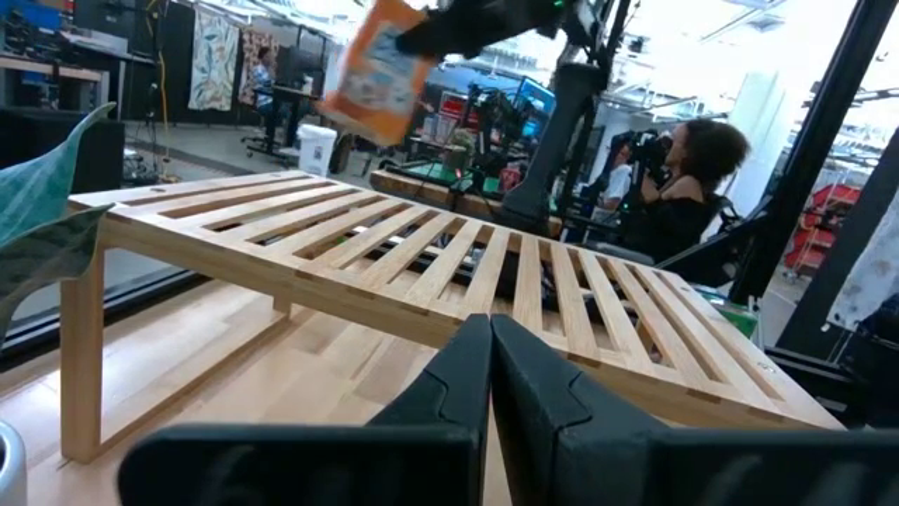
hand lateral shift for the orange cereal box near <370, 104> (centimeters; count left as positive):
8
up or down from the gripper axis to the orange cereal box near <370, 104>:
up
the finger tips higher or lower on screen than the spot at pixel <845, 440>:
higher
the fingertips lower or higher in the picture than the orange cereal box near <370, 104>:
lower
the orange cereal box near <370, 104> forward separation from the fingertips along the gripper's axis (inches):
13
